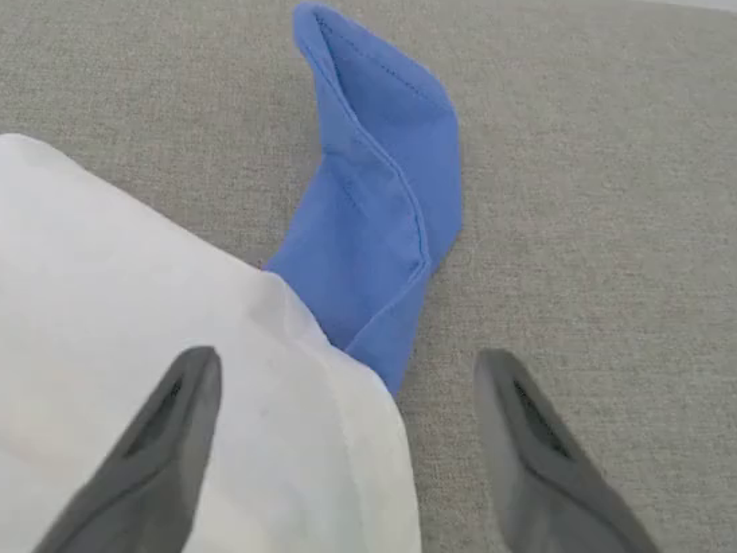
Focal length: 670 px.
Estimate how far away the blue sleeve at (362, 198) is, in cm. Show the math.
Physical span: about 6.0 cm
Edge pixels: (305, 192), (461, 210)
Span in pixels = sqrt((461 - 305)^2 + (210 - 192)^2) = 157 px
Depth = focal length * physical span / span in pixels = 670 * 6.0 / 157 = 25.6 cm
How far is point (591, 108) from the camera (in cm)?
32.1
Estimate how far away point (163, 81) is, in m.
0.292
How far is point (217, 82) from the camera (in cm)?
29.6
